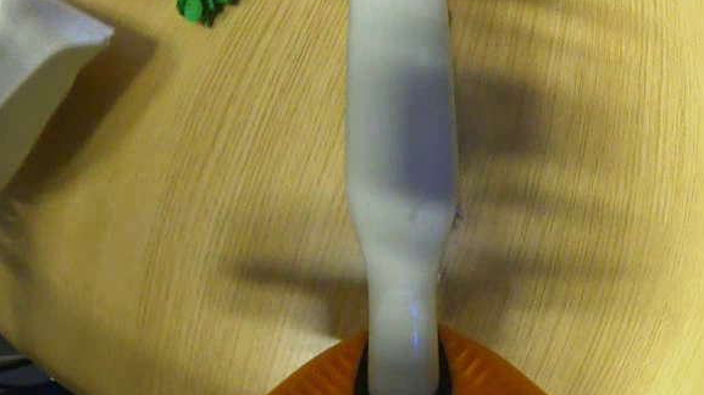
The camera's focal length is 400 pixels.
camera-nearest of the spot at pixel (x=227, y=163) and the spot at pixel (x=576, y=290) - The spot at pixel (x=576, y=290).
